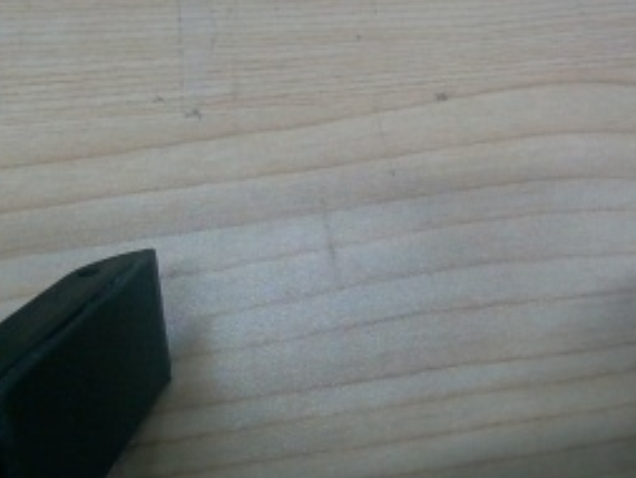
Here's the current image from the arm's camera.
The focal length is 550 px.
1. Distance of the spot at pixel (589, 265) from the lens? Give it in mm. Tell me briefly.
The spot at pixel (589, 265) has a depth from the camera of 102 millimeters.
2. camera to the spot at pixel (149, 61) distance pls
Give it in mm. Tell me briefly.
From the lens, the spot at pixel (149, 61) is about 137 millimeters away.
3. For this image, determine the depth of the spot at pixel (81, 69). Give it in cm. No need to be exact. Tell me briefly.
Seen from the camera, the spot at pixel (81, 69) lies at a depth of 14 centimeters.
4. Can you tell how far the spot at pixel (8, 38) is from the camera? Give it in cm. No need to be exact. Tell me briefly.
The spot at pixel (8, 38) has a depth from the camera of 14 centimeters.
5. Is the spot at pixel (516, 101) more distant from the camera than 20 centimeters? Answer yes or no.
No
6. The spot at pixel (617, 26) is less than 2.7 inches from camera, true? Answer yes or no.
No
